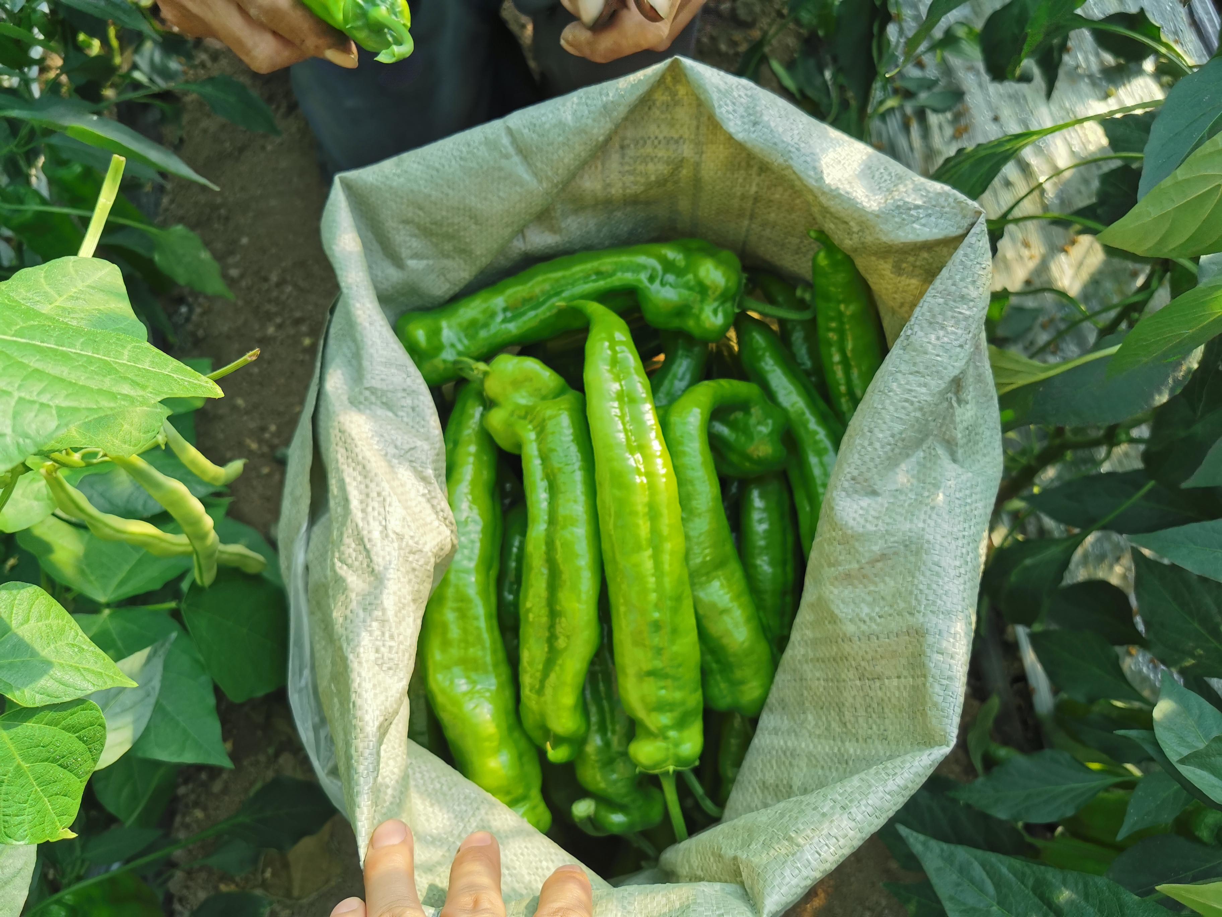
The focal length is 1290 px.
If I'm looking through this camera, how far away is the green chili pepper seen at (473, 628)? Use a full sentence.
The depth of the green chili pepper seen at (473, 628) is 60.4cm.

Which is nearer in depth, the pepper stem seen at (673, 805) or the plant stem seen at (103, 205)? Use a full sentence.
Of the plant stem seen at (103, 205) and the pepper stem seen at (673, 805), the one nearer the lens is the plant stem.

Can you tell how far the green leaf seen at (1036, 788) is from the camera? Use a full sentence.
The distance from the camera to the green leaf seen at (1036, 788) is 61.4cm.

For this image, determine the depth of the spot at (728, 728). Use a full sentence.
The range from the camera to the spot at (728, 728) is 64.9cm.

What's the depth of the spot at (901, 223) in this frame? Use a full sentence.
The distance between the lens and the spot at (901, 223) is 57.7cm.

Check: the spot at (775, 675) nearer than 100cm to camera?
yes

